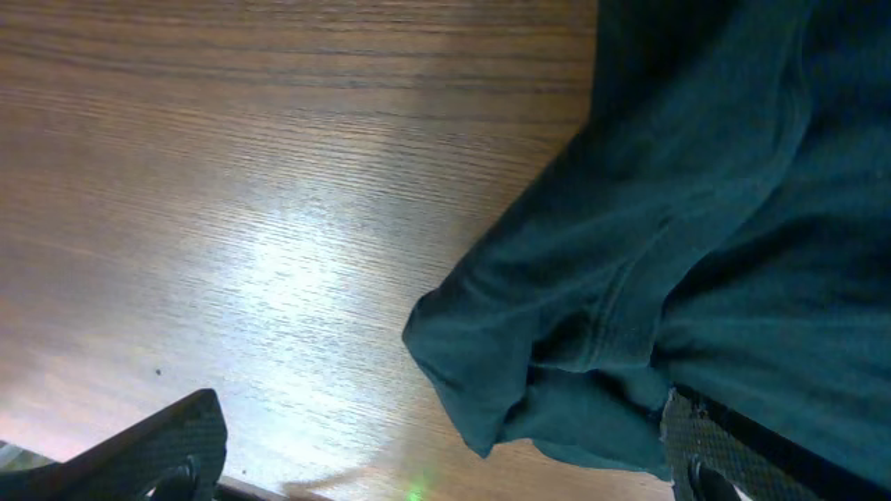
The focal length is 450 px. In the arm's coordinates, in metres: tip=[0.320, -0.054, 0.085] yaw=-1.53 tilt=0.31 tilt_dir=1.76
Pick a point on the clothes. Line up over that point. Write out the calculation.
Clothes: pixel (585, 376)
Spot straight below the gripper: (513, 239)
Offset right in the picture: about 0.035 m
Offset up in the picture: about -0.063 m
Picture right, in the arm's axes = (cos(yaw), sin(yaw)) = (cos(-1.53), sin(-1.53)) = (0.041, -0.999)
Picture up, in the arm's axes = (-sin(yaw), cos(yaw)) = (0.999, 0.041)
Move = offset right * picture right + offset up * picture up = 0.035 * (0.041, -0.999) + (-0.063) * (0.999, 0.041) = (-0.062, -0.038) m
Target = tip + move = (0.320, -0.054) + (-0.062, -0.038) = (0.258, -0.092) m
Distance to move = sqrt((-0.062)^2 + (-0.038)^2) = 0.073 m
Lined up before moving (within 0.02 m)? 0.073 >= 0.02, so no
